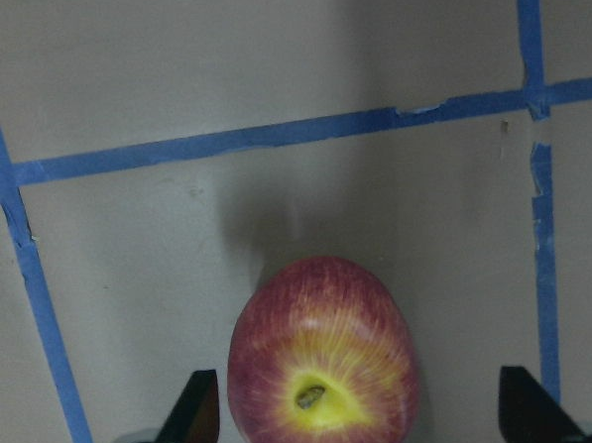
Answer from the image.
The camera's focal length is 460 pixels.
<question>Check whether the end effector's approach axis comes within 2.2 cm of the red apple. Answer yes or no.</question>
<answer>yes</answer>
